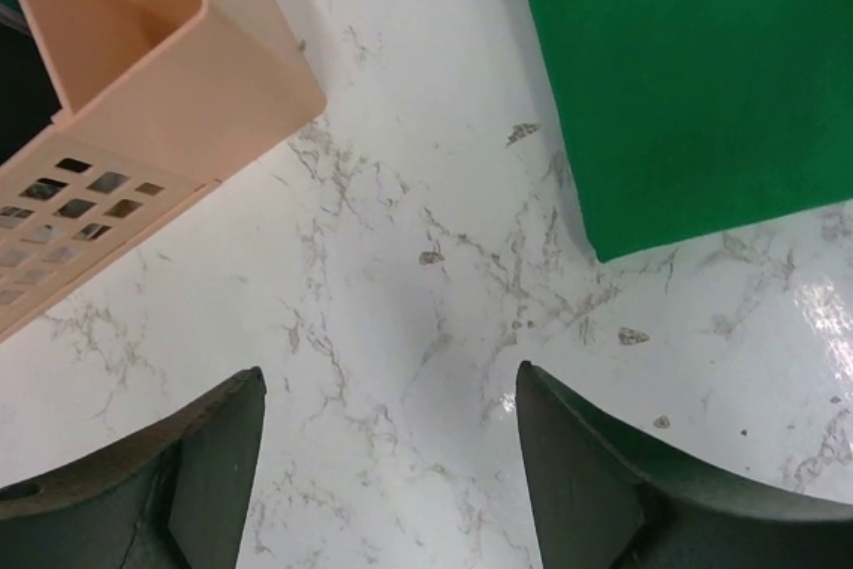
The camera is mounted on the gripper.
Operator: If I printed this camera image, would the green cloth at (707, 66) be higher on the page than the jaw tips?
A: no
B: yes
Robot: B
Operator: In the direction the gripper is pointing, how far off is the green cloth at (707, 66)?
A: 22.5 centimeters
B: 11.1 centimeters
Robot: B
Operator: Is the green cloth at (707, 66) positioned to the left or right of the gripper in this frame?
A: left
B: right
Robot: B
